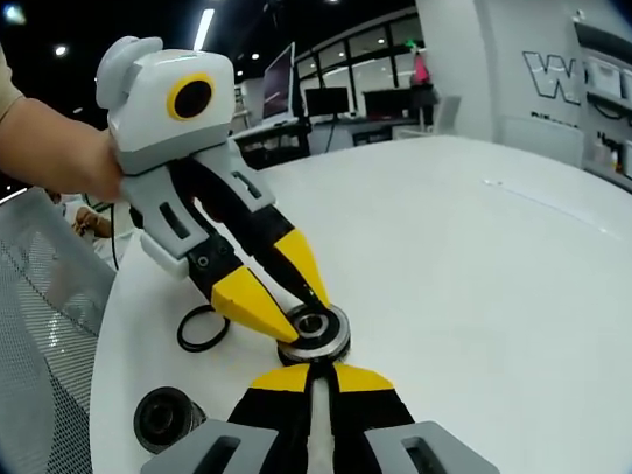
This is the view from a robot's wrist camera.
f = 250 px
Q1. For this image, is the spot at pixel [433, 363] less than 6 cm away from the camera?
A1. No.

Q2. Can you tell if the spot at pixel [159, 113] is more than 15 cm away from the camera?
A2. No.

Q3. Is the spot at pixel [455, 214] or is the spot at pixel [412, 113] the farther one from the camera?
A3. The spot at pixel [412, 113].

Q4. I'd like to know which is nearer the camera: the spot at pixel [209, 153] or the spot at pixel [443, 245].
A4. The spot at pixel [209, 153].

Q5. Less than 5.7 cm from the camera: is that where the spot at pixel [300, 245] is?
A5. No.

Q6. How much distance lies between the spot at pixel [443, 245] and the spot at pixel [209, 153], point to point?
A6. Approximately 20.8 cm.

